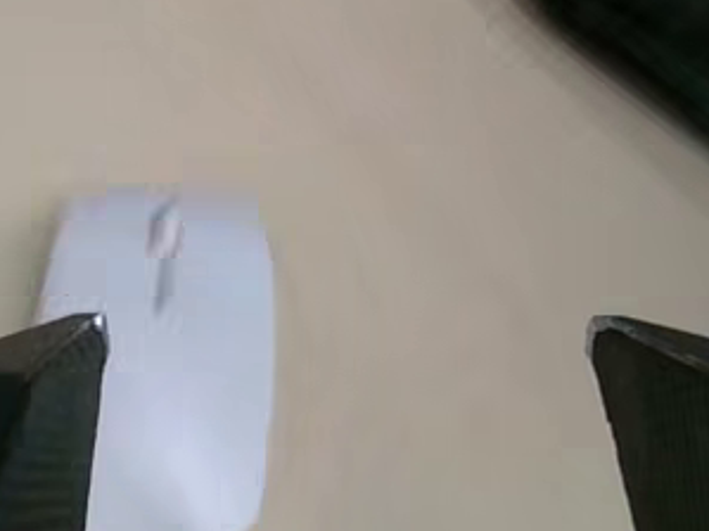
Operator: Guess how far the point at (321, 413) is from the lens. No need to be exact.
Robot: Approximately 24 cm
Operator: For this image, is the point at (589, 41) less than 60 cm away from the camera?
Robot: Yes
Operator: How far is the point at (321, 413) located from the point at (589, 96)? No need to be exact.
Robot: Approximately 22 cm
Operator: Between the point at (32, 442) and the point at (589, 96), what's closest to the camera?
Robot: The point at (32, 442)
